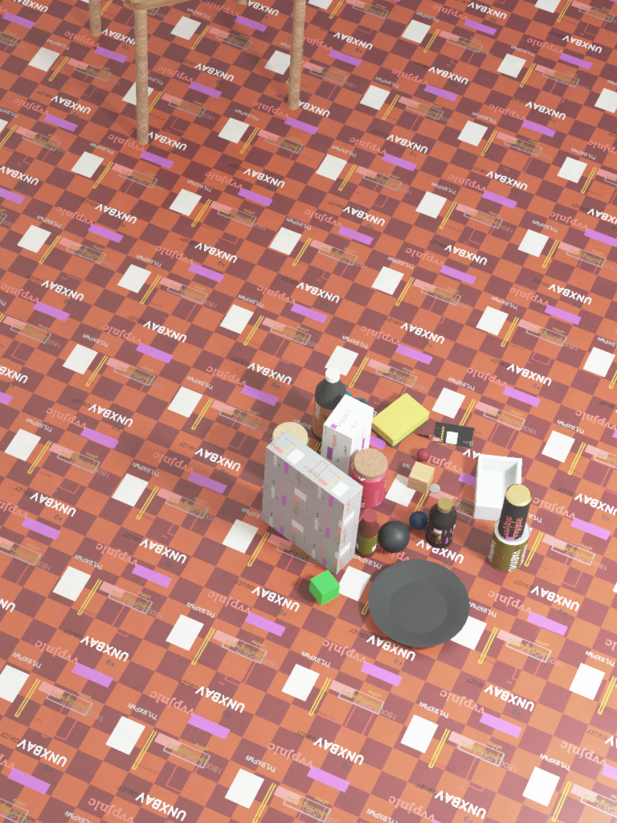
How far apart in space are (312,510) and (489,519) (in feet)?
1.396

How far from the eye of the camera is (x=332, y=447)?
4482mm

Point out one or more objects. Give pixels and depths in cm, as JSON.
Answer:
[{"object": "cube", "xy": [420, 477], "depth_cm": 452.8}, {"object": "jar", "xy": [370, 476], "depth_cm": 442.9}]

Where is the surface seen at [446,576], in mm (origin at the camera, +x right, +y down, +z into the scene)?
(282, 338, 4417)

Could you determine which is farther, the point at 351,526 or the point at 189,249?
the point at 189,249

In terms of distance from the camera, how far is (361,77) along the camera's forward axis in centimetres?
526.9

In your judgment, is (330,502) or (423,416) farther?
(423,416)

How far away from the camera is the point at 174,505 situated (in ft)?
14.786

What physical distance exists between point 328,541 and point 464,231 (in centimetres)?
98.7

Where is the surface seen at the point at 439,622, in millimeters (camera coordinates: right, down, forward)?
(265, 427, 4368)

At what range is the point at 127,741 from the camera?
164.55 inches

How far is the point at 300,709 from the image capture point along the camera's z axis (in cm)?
424.0

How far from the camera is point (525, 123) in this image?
520.6cm

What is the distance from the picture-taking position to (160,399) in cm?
466.5

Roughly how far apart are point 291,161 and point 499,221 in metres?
0.513

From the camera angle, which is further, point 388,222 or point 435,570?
point 388,222

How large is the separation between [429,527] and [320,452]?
28.2cm

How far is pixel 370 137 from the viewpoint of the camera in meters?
5.154
